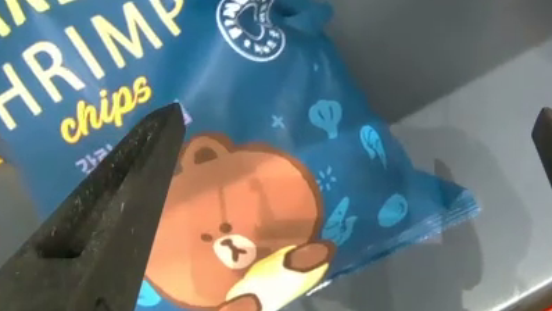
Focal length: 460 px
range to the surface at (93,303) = 3.3 inches
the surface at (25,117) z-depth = 6.2 inches
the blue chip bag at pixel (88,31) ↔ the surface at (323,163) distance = 3.9 inches
